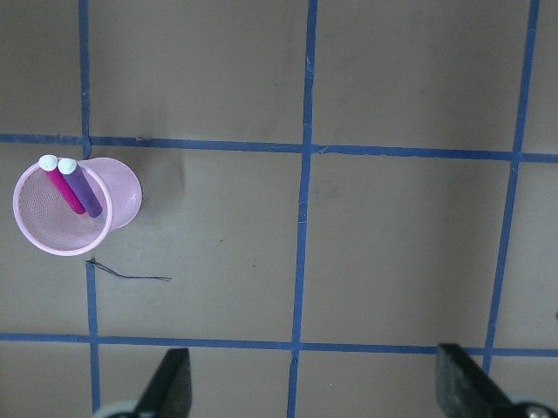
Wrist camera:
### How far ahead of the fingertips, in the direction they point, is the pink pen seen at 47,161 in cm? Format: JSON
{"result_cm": 18.9}

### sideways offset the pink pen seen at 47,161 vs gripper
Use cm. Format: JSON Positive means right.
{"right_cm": -21.0}

